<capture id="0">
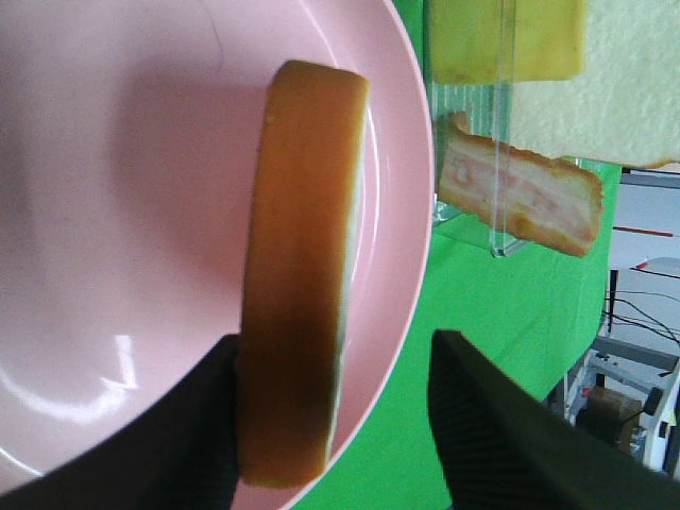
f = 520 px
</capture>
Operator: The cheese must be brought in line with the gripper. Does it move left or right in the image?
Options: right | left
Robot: left
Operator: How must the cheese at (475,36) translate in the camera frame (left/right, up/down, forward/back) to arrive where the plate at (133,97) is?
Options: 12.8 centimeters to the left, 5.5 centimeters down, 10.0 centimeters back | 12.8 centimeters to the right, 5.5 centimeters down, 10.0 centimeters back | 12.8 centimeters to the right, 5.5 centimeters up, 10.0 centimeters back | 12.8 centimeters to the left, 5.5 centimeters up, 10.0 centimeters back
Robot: 12.8 centimeters to the left, 5.5 centimeters down, 10.0 centimeters back
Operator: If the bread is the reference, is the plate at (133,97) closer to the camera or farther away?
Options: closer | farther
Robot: farther
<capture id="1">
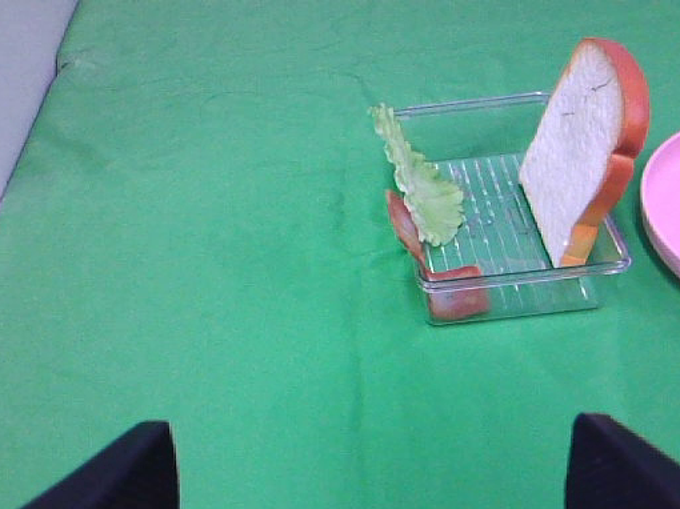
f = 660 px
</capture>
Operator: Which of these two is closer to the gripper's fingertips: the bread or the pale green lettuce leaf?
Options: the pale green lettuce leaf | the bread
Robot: the bread
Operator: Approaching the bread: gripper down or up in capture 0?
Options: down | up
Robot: up
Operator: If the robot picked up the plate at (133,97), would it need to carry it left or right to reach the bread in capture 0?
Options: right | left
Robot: right
